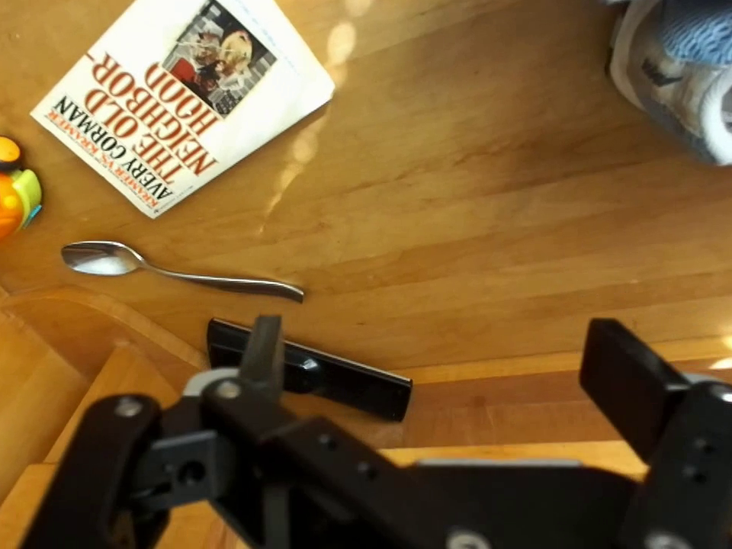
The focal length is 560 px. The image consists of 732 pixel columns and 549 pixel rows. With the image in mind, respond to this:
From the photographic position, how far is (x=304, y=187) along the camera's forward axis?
1.281 ft

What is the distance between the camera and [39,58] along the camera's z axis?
35.6 cm

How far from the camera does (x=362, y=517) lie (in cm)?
7.6

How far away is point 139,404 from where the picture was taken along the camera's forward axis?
4.12 inches

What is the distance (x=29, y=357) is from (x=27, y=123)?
10.29 inches

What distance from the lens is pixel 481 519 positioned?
7.6 cm

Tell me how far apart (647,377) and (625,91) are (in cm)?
19.7

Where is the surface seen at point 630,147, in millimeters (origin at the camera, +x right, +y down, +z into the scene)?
(152, -73, 335)

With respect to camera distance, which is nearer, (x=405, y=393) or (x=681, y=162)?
(x=681, y=162)

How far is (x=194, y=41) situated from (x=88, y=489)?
291 mm

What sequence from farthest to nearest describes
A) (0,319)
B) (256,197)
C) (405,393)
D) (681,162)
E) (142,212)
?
(0,319) > (405,393) > (142,212) > (256,197) > (681,162)

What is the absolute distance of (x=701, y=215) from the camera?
358 mm

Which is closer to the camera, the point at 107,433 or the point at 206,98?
the point at 107,433

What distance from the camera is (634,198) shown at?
35.7cm

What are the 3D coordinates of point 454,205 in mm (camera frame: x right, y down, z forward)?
(59, -46, 382)

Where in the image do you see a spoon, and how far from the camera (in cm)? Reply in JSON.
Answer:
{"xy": [104, 258], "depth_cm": 45.6}

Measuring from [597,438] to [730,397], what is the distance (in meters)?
0.355

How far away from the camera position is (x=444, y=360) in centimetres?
49.3
